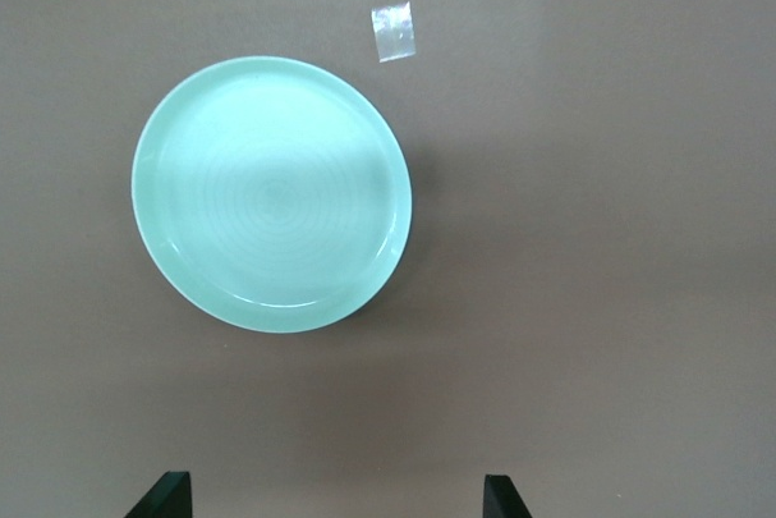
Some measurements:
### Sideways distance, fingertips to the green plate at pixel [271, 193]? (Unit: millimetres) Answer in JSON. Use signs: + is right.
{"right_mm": -59}

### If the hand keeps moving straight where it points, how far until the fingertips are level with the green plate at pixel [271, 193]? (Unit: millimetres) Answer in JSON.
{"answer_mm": 189}

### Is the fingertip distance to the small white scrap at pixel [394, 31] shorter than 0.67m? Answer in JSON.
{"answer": true}

